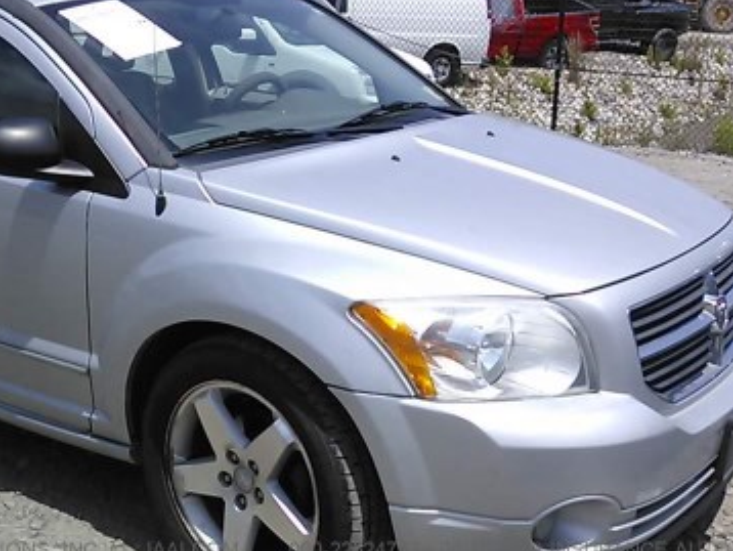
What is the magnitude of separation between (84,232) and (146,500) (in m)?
1.04

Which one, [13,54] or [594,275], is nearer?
[594,275]

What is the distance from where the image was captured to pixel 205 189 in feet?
9.91

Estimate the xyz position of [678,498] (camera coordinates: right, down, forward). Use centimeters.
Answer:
(80, 57, 293)

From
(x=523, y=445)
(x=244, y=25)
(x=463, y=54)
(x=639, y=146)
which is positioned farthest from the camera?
(x=463, y=54)

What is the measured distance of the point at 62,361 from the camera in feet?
10.8

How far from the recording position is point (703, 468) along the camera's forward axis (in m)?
2.99

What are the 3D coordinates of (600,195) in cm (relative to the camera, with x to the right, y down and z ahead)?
(67, -23, 331)

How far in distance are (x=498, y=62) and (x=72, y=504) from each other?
676 inches

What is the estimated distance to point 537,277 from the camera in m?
2.74

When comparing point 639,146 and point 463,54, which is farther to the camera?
point 463,54

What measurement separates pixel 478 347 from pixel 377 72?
180cm

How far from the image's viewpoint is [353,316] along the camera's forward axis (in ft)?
8.85

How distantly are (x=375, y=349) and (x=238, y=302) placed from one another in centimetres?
39

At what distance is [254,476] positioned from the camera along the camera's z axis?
2.95 m

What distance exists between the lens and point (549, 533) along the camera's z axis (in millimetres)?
2730

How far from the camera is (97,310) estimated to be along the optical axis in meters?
3.17

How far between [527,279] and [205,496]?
110cm

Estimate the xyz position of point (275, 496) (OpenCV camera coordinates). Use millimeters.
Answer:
(-238, 578, 2905)

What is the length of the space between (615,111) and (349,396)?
13210mm

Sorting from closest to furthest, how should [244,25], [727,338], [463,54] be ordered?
[727,338]
[244,25]
[463,54]

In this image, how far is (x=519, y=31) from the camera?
2103cm

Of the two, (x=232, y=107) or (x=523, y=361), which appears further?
(x=232, y=107)
